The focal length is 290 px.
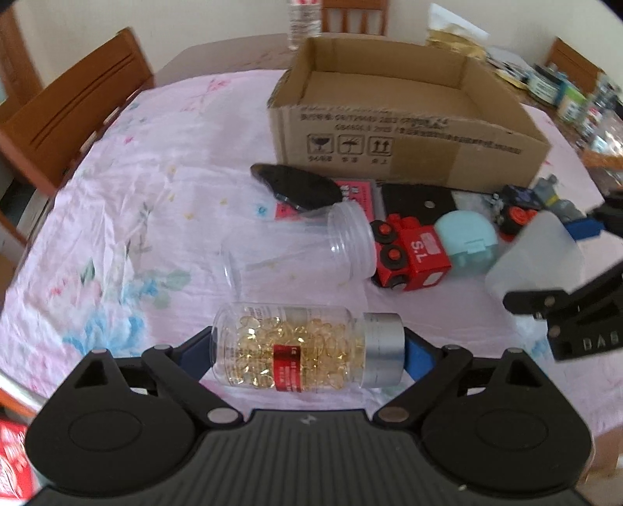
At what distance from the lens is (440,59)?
0.320m

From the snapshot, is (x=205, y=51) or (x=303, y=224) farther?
(x=205, y=51)

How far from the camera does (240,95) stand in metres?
0.351

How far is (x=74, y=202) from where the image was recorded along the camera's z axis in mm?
263

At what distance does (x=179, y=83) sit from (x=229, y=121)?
0.668 ft

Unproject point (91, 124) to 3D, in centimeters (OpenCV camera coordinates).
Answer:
(-41.8, -26.5, 39.6)

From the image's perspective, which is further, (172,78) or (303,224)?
(172,78)

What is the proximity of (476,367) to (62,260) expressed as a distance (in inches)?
13.62

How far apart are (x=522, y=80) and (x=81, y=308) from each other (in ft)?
2.815

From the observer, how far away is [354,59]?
347 mm

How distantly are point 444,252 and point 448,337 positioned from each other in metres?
0.059

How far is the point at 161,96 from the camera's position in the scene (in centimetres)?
38.2

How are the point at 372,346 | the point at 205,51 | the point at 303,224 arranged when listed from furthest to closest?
the point at 205,51, the point at 303,224, the point at 372,346

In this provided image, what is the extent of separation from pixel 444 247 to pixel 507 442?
17.0 centimetres

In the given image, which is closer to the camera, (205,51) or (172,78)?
(172,78)

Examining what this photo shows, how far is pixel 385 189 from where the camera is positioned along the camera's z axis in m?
0.240

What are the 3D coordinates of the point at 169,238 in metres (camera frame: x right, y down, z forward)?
(-0.118, -0.020, 0.228)

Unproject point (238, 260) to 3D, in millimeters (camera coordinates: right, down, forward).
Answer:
(-53, -1, 216)

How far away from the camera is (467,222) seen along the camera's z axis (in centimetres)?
19.6

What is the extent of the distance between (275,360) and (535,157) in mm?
266

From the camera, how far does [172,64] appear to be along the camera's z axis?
1.621 ft

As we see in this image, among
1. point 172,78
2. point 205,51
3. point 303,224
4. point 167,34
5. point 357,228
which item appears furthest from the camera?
point 167,34

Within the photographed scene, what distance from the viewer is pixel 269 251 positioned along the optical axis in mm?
219
